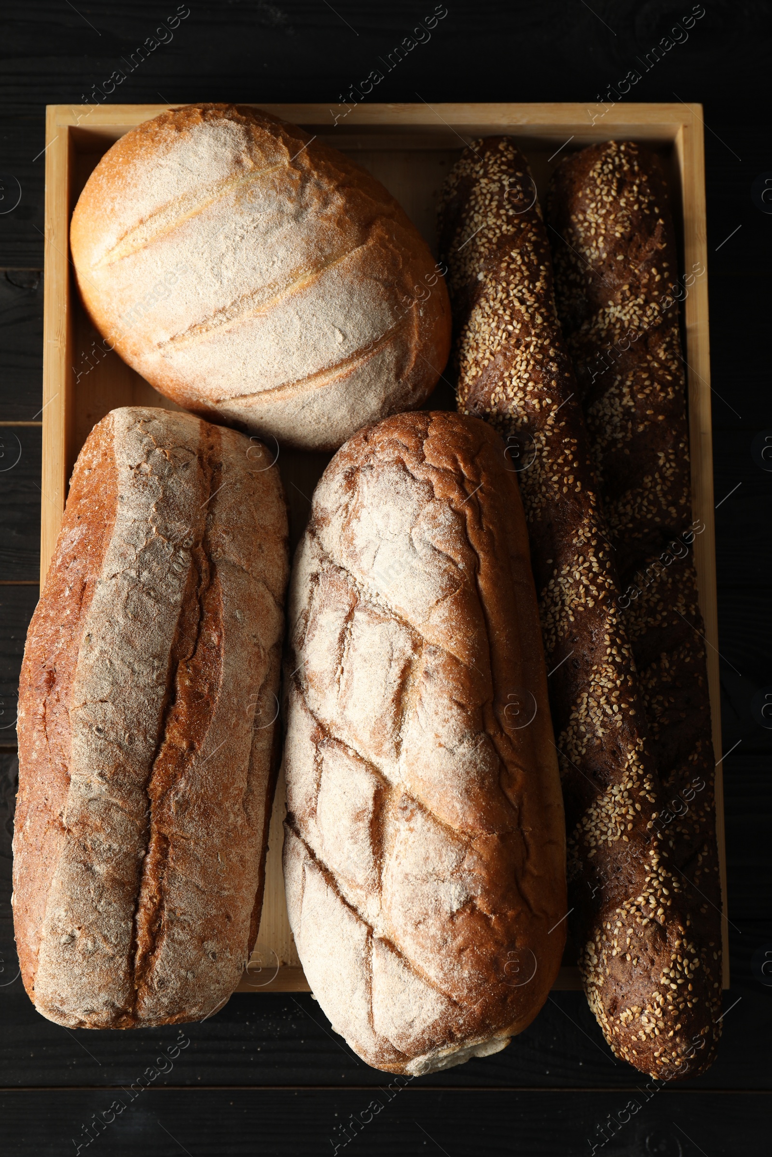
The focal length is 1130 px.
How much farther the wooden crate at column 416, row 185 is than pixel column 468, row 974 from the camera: 124 millimeters.
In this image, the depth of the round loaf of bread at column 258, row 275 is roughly 492 millimeters.
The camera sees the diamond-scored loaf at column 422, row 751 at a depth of 453 millimeters.
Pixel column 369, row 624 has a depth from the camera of 474 millimeters.
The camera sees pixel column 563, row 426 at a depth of 511 millimeters.
